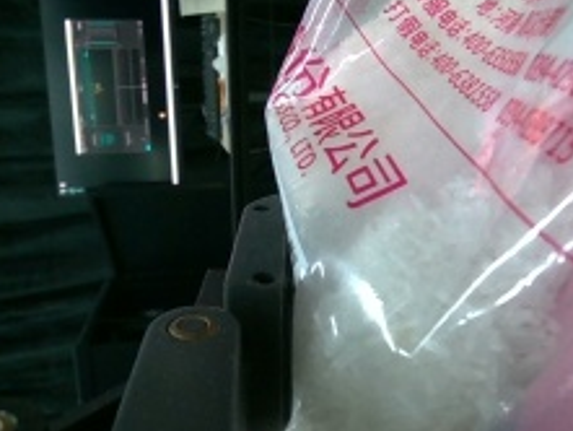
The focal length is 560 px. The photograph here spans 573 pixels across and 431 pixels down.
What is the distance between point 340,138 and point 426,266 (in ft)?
0.119

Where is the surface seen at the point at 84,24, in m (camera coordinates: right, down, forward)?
(-0.580, -0.548, 1.686)

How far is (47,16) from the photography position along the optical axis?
1686 millimetres

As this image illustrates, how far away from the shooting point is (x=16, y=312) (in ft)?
7.190

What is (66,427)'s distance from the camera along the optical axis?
2.81 inches

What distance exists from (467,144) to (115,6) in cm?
177.0

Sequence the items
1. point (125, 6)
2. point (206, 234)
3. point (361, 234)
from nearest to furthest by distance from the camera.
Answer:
point (361, 234)
point (125, 6)
point (206, 234)

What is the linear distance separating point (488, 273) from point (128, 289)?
1.999 metres

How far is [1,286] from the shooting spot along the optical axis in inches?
85.38

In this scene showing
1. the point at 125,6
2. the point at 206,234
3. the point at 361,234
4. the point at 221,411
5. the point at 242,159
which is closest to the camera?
the point at 221,411

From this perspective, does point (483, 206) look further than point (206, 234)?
No

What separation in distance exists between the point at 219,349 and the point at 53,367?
7.951 feet

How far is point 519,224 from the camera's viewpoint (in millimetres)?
67

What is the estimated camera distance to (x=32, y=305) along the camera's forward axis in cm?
218.9

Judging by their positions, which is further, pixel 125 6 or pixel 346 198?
pixel 125 6

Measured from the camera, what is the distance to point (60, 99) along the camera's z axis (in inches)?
68.04

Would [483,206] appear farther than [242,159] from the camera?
No

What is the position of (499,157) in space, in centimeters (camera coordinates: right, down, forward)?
(2.9, -0.8, 7.7)

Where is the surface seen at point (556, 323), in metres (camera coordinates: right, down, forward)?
(0.029, 0.012, 0.059)

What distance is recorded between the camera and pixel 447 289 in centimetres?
7.2

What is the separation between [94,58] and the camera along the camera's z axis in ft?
5.583

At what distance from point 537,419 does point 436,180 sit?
0.038 m
